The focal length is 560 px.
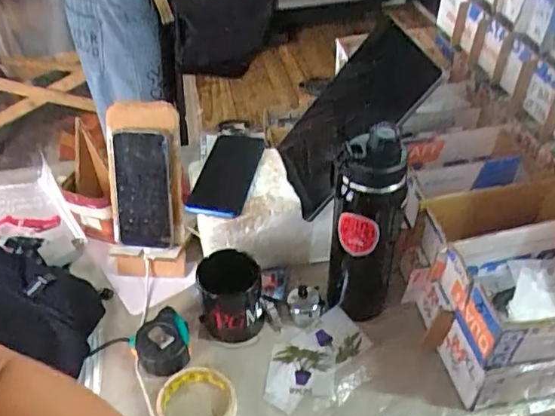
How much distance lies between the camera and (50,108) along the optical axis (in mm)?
2633

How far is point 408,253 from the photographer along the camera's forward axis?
75.7 centimetres

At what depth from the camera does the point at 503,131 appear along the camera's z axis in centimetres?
82.3

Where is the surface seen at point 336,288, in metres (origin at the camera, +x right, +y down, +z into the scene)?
(0.081, 0.112, 0.780)

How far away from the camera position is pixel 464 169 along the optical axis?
2.565 ft

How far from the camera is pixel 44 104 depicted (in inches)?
104.46

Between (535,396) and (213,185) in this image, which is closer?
(535,396)

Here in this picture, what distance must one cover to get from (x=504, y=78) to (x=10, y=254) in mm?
792

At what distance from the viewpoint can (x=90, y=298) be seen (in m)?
0.779

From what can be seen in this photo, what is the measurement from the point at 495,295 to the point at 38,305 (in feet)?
1.925

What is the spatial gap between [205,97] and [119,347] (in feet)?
2.497

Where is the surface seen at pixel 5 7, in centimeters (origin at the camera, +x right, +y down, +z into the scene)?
(-122.7, -90.5, 241.7)

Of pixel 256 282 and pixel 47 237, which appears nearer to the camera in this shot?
pixel 256 282

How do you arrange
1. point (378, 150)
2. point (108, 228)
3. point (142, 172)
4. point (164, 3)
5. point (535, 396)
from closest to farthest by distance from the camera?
point (378, 150)
point (535, 396)
point (142, 172)
point (108, 228)
point (164, 3)

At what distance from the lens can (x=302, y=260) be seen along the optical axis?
83.4cm

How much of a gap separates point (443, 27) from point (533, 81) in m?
0.271

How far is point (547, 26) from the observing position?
0.775 m

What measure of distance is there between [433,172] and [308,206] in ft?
0.557

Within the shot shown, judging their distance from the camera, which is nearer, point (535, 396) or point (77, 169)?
point (535, 396)

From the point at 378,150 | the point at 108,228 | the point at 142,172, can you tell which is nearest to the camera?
the point at 378,150

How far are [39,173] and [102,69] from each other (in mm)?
569

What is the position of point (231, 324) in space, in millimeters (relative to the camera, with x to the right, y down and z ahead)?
(-60, 151, 717)

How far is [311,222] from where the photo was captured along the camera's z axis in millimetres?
786
